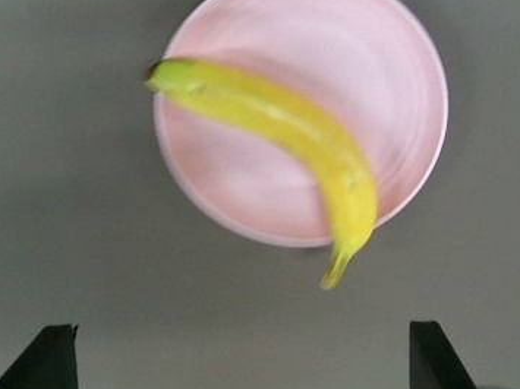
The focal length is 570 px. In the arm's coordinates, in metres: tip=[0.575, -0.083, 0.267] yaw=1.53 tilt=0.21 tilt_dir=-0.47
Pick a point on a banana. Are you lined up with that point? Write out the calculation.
Banana: pixel (233, 95)
Going straight down, the gripper lands at: (290, 118)
Offset right in the picture: about -0.036 m
Offset up in the picture: about 0.016 m
Picture right, in the arm's axes = (cos(yaw), sin(yaw)) = (cos(1.53), sin(1.53)) = (0.041, 0.999)
Picture up, in the arm's axes = (-sin(yaw), cos(yaw)) = (-0.999, 0.041)
Move = offset right * picture right + offset up * picture up = -0.036 * (0.041, 0.999) + 0.016 * (-0.999, 0.041) = (-0.017, -0.035) m
Goal = tip + move = (0.575, -0.083) + (-0.017, -0.035) = (0.558, -0.118) m
Length of the move = sqrt((-0.017)^2 + (-0.035)^2) = 0.039 m
Lined up (within 0.02 m)? 0.039 >= 0.02, so no
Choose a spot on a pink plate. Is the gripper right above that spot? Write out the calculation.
Pink plate: pixel (311, 28)
Going straight down, the gripper lands at: (290, 118)
Offset right in the picture: about 0.012 m
Offset up in the picture: about 0.054 m
Picture right, in the arm's axes = (cos(yaw), sin(yaw)) = (cos(1.53), sin(1.53)) = (0.041, 0.999)
Picture up, in the arm's axes = (-sin(yaw), cos(yaw)) = (-0.999, 0.041)
Move = offset right * picture right + offset up * picture up = 0.012 * (0.041, 0.999) + 0.054 * (-0.999, 0.041) = (-0.053, 0.014) m
Goal = tip + move = (0.575, -0.083) + (-0.053, 0.014) = (0.522, -0.069) m
Length of the move = sqrt((-0.053)^2 + 0.014^2) = 0.055 m
Lined up (within 0.02 m)? 0.055 >= 0.02, so no
